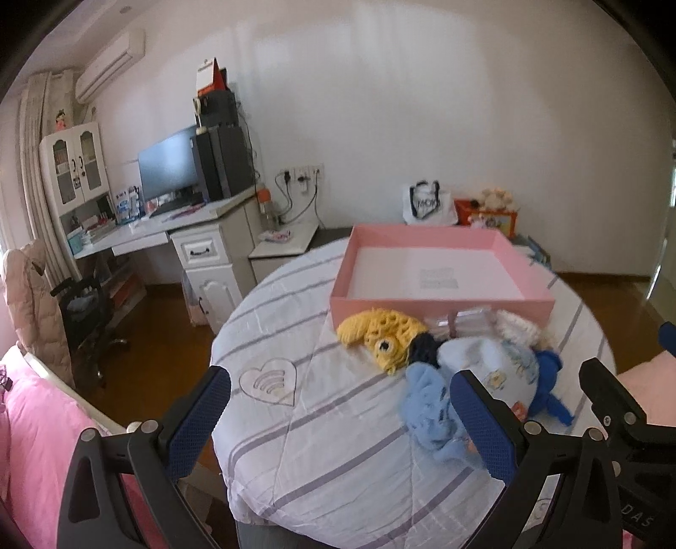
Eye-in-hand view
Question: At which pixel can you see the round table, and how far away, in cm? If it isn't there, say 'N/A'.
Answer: (295, 422), 21 cm

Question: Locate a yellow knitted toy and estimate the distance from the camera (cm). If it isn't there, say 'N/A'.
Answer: (380, 338), 25 cm

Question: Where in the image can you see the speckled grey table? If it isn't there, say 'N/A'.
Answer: N/A

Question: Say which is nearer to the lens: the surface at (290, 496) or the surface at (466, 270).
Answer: The surface at (290, 496).

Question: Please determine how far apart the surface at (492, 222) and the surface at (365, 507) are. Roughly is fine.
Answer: Roughly 151 cm.

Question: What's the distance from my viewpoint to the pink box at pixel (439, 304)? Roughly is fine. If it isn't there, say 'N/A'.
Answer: Roughly 26 cm.

